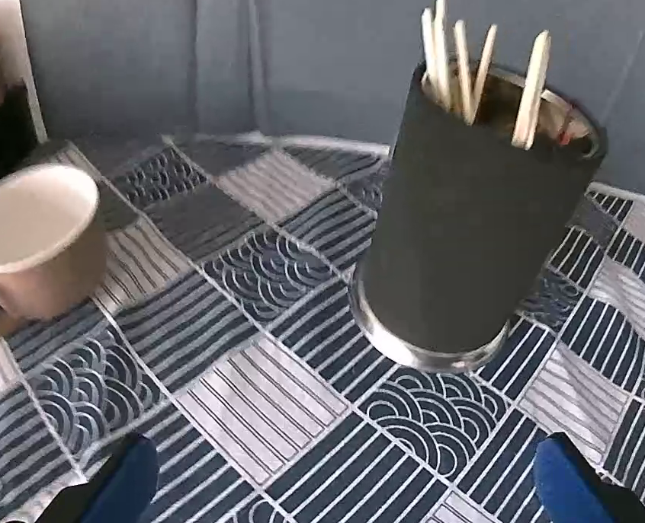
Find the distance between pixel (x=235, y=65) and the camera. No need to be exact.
~39 cm

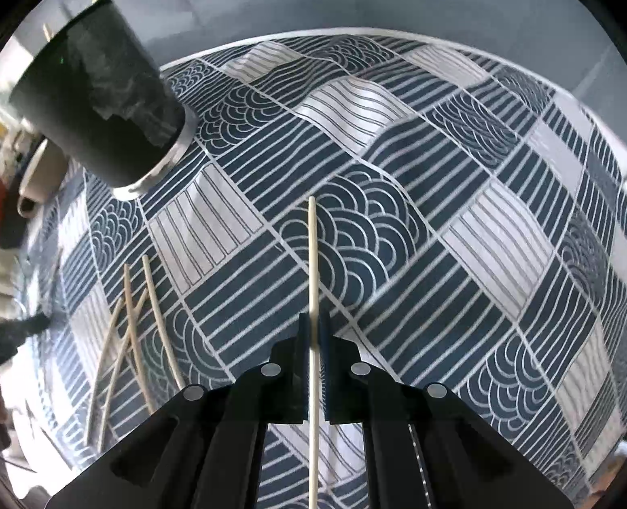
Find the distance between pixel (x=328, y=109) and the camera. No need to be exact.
~17 cm

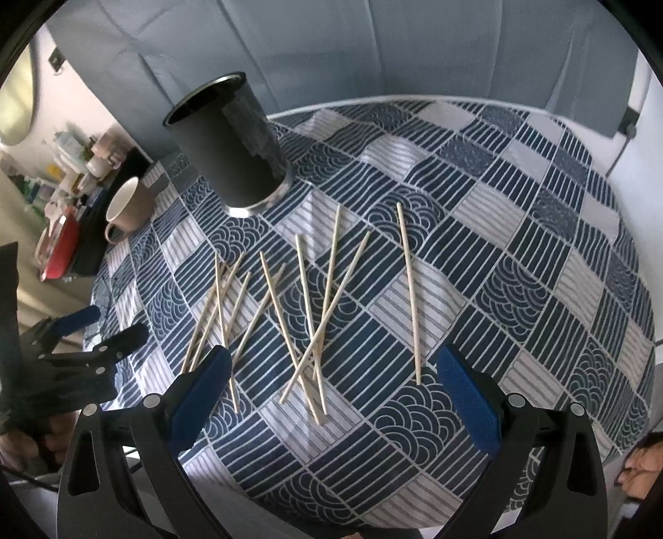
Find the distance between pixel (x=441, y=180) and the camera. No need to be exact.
~28 cm

